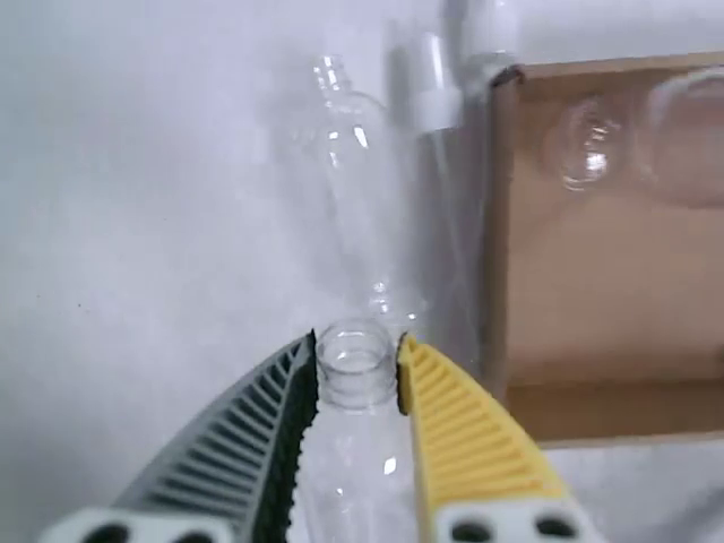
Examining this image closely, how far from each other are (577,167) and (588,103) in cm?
2.8

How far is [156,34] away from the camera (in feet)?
0.740

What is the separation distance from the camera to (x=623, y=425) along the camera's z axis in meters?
0.230

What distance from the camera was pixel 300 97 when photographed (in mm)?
233

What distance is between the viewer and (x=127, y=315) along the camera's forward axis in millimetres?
261

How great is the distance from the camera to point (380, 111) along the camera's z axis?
0.234 meters

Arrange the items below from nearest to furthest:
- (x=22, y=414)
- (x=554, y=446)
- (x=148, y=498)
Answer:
(x=148, y=498)
(x=554, y=446)
(x=22, y=414)

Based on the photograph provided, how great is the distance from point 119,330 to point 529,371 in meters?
0.211

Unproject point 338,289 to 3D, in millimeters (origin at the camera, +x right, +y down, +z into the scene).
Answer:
(-6, 11, 257)

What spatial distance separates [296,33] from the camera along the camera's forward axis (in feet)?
0.740

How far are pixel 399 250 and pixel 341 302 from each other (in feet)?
0.130

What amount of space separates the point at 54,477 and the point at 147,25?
0.794 feet

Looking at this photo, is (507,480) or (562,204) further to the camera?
(562,204)

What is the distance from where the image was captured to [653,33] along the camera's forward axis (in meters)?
0.226

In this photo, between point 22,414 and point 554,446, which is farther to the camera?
point 22,414

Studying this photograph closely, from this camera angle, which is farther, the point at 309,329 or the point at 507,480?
the point at 309,329

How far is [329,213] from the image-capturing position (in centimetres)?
24.7

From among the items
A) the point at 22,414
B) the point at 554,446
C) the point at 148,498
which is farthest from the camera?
the point at 22,414

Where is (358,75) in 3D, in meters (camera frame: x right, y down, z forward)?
(0.003, -0.085, 0.230)

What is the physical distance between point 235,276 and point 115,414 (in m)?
0.102

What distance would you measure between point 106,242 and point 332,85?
0.132 metres

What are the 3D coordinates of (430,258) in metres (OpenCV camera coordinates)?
(0.039, -0.004, 0.252)

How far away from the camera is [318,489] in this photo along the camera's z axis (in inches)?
11.27
